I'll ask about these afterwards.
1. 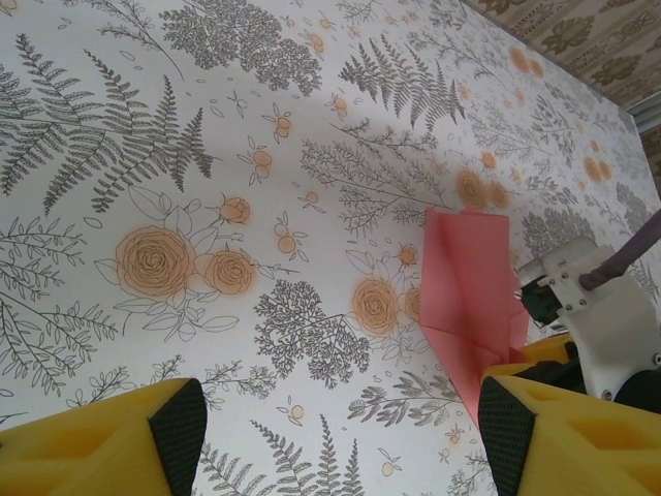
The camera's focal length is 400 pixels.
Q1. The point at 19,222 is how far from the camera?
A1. About 189 mm

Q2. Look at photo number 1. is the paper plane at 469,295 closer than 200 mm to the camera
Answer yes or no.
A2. No

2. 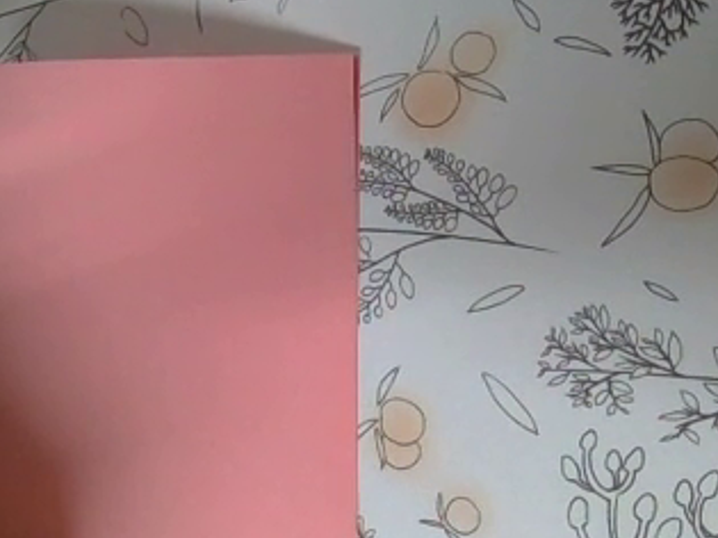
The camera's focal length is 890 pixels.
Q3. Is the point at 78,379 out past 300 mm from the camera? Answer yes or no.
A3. No

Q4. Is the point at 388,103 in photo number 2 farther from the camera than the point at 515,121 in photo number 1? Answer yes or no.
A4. No

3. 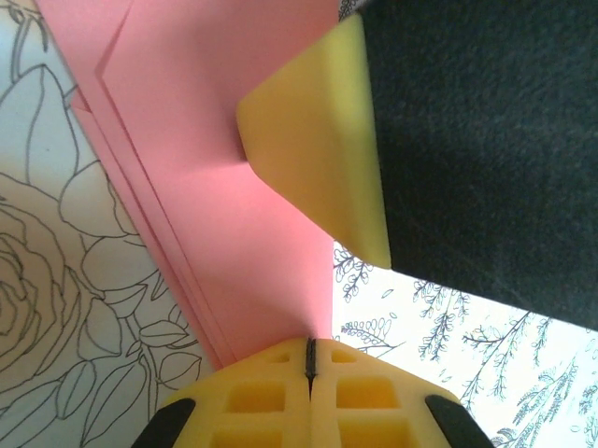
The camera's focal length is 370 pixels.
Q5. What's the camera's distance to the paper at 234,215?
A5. About 80 mm

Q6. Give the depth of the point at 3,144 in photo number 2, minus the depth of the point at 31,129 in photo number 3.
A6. 112 mm

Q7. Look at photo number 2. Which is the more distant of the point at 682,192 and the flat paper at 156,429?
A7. The flat paper at 156,429

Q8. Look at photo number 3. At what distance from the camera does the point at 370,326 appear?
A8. About 107 mm

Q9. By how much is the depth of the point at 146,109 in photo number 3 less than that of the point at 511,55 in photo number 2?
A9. 89 mm

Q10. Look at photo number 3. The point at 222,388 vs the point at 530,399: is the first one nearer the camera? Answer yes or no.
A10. Yes

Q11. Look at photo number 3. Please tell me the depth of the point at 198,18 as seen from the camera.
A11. About 70 mm

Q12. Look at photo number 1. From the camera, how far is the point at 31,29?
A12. About 218 mm

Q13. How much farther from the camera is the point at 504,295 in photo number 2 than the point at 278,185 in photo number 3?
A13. 88 mm

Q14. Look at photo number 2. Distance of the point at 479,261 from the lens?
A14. About 160 mm

